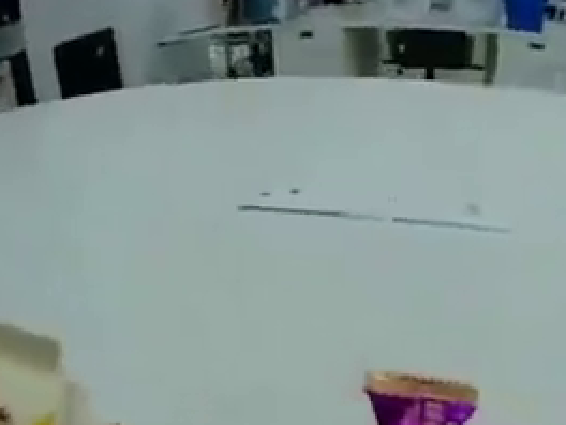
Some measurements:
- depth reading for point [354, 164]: 580 millimetres.
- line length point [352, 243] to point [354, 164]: 184 millimetres.
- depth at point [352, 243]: 423 millimetres.
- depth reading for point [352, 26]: 2171 millimetres.
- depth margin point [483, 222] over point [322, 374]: 137 millimetres.
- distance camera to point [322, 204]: 495 millimetres.
